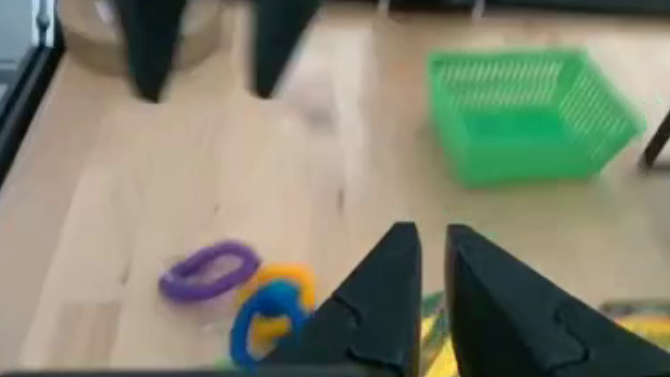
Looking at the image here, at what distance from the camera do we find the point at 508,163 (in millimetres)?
432

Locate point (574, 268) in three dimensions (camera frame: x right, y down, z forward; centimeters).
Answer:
(17.1, 5.7, 40.5)

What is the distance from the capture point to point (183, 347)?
34.9 cm

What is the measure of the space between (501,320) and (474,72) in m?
0.446

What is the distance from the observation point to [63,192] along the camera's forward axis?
422 mm

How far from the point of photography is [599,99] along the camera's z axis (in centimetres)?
47.3

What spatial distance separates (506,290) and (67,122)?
46.1cm

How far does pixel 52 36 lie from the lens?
52.8 centimetres

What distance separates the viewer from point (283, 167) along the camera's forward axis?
1.485ft

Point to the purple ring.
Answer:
(209, 267)

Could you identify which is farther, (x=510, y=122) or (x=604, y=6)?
(x=604, y=6)

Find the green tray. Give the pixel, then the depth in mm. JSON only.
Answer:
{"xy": [529, 109], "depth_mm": 520}

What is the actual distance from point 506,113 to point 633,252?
0.165 metres

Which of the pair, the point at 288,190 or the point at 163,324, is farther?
the point at 288,190

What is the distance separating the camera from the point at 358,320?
0.069m

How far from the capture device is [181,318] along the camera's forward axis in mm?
361

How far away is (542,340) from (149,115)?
45.8 cm

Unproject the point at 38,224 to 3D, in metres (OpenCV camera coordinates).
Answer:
(-0.194, 0.023, 0.402)

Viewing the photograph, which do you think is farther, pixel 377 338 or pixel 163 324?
pixel 163 324
